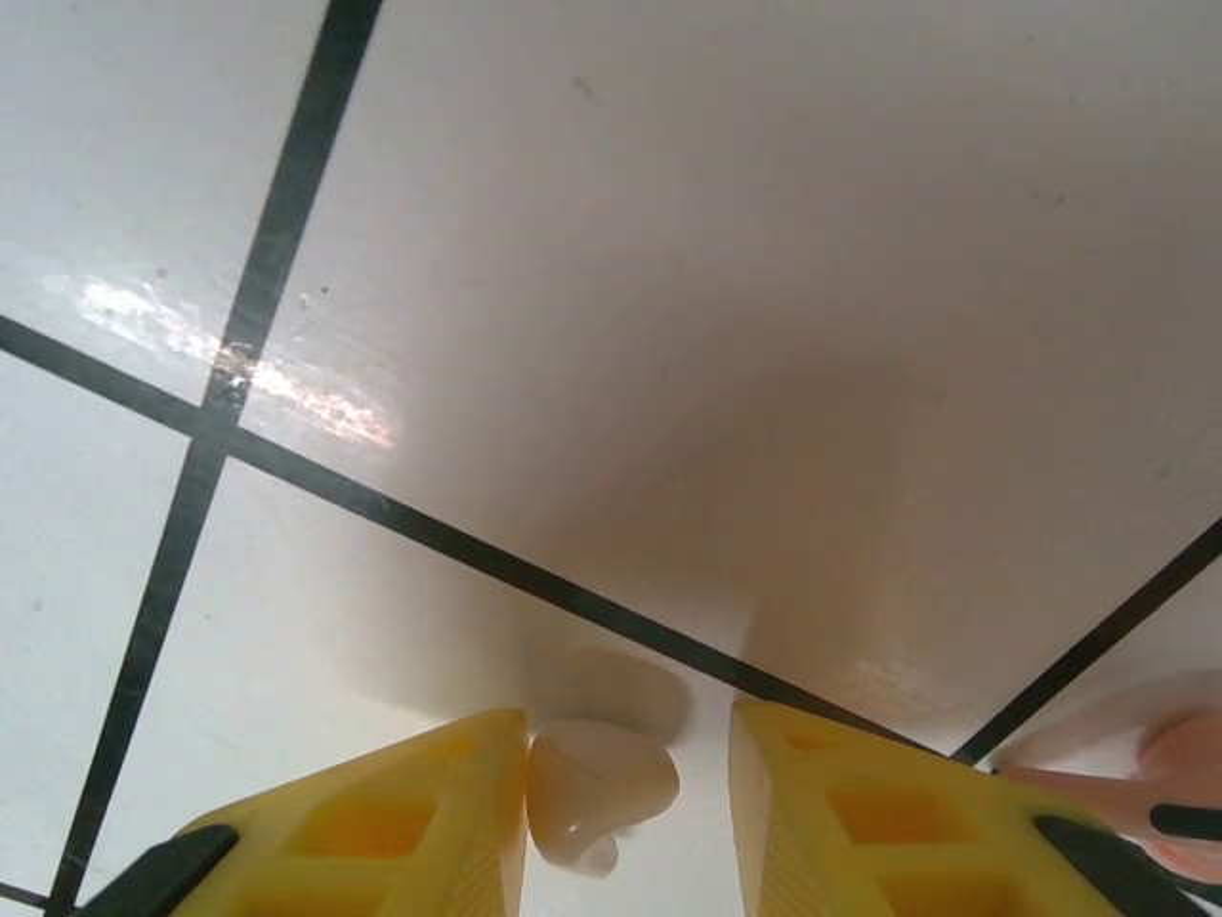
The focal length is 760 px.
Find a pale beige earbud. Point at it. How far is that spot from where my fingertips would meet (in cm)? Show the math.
Where the fingertips would meet: pixel (627, 744), depth ≈ 9.3 cm
Pale beige earbud: pixel (600, 778), depth ≈ 9.2 cm
Ahead = object depth - fingertip depth = 9.2 - 9.3 = -0.1 cm
Right of the fingertips ≈ -0.3 cm
Down from the fingertips ≈ 0.4 cm
Distance = √(ahead² + right² + down²) = √((-0.1)² + (-0.3)² + 0.4²) = 0.5 cm
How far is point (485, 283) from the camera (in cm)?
7.1
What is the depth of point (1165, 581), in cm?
8.4
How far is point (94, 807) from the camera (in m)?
0.11
